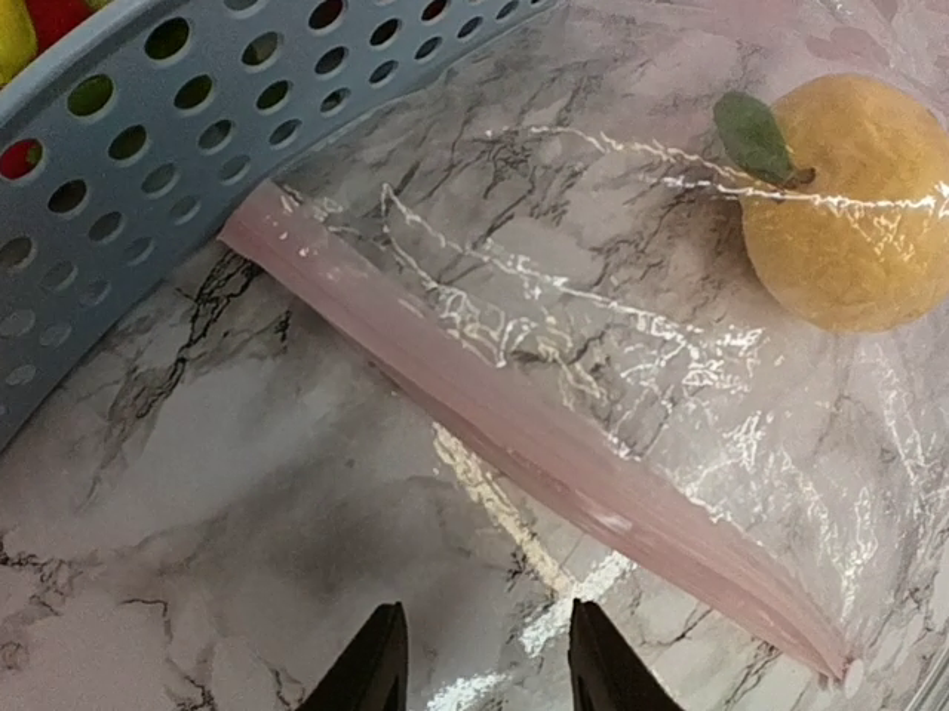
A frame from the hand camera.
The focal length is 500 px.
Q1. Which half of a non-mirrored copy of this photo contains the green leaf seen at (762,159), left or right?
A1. right

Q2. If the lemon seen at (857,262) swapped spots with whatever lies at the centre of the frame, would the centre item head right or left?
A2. right

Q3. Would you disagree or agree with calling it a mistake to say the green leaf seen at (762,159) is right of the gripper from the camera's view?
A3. disagree

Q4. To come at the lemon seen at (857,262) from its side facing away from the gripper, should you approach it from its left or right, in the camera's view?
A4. right

